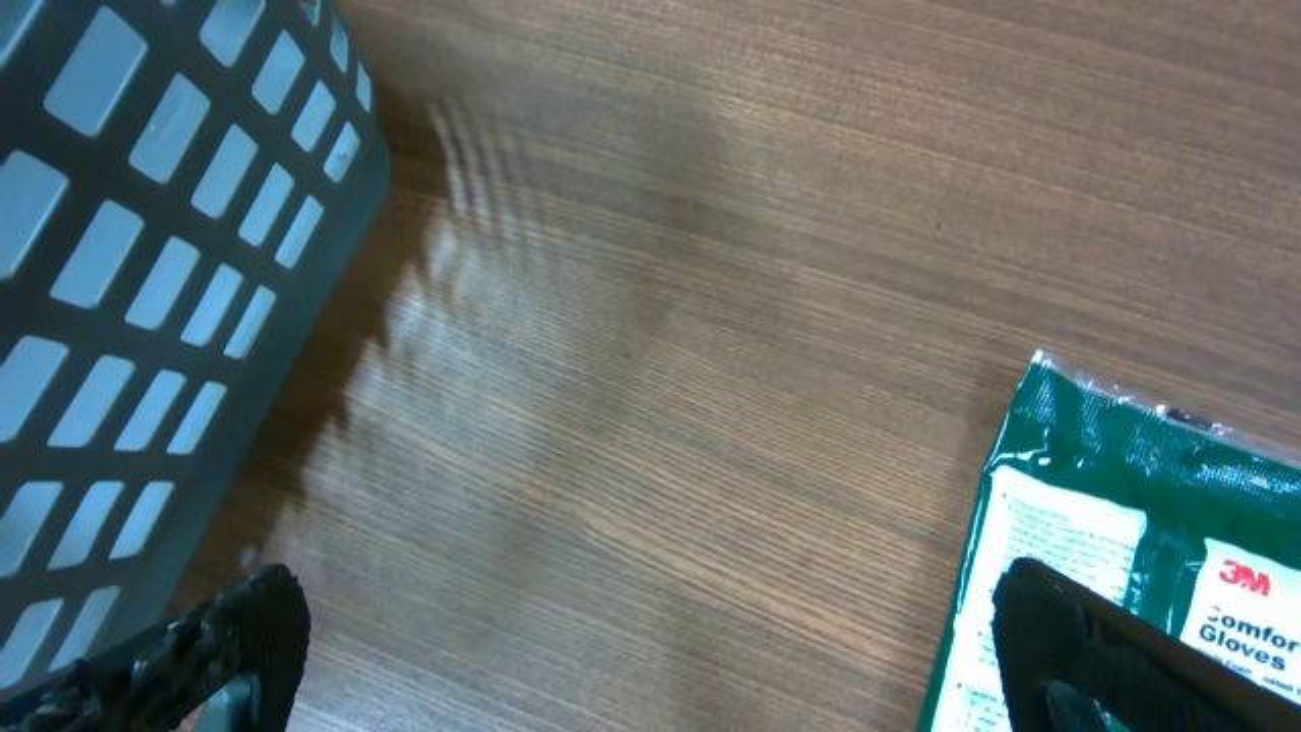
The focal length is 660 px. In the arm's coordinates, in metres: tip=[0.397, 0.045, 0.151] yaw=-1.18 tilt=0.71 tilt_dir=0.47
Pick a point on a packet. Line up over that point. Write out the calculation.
Packet: at (1145, 499)
Where the gripper would land: (678, 561)
Gap right in the picture ≈ 0.168 m
Gap up in the picture ≈ 0.024 m
Picture right, in the arm's axes = (cos(yaw), sin(yaw)) = (cos(-1.18), sin(-1.18)) = (0.381, -0.925)
Picture up, in the arm's axes = (-sin(yaw), cos(yaw)) = (0.925, 0.381)
Move = gap right · picture right + gap up · picture up = 0.168 · (0.381, -0.925) + 0.024 · (0.925, 0.381) = (0.086, -0.146) m
Target = tip + move = (0.397, 0.045) + (0.086, -0.146) = (0.483, -0.101) m
Distance to move = √(0.086² + (-0.146)²) = 0.169 m
Lined up before the move (within 0.02 m)? 0.169 ≥ 0.02, so no
